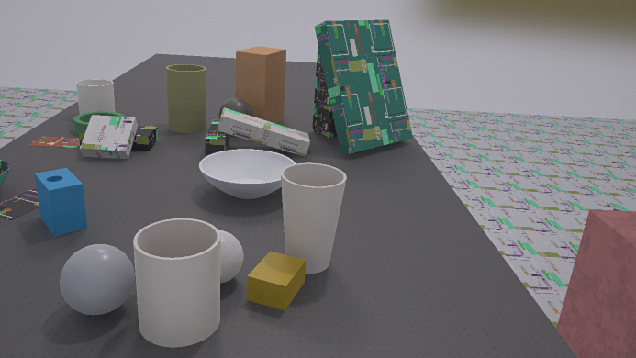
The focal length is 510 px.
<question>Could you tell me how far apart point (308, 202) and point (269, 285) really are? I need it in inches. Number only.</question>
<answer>4</answer>
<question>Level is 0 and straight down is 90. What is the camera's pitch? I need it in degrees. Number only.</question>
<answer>22</answer>
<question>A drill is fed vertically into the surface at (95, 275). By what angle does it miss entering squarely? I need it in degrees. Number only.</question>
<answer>53</answer>
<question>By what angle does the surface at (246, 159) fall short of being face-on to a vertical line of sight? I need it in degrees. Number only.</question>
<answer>51</answer>
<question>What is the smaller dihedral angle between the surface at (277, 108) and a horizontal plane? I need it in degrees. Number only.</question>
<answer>90</answer>
